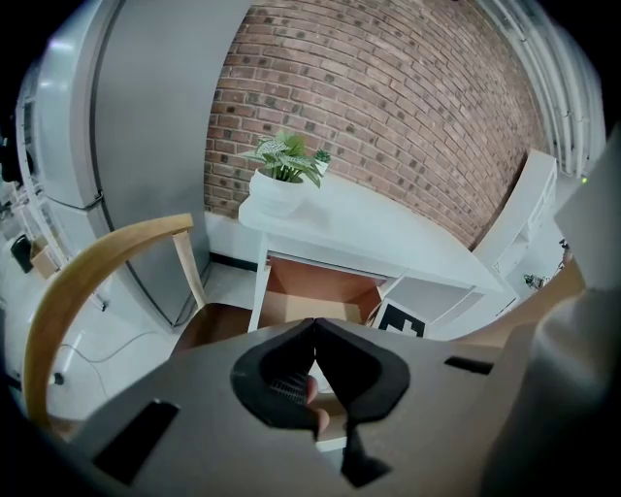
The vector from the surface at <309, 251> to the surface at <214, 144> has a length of 751 millimeters.
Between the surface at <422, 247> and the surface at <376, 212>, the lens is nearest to the surface at <422, 247>.
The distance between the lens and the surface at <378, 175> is 689 millimeters.
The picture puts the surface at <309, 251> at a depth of 258 millimeters.
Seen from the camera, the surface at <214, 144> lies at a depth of 546 millimeters.
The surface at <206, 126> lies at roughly 434 millimeters from the camera.
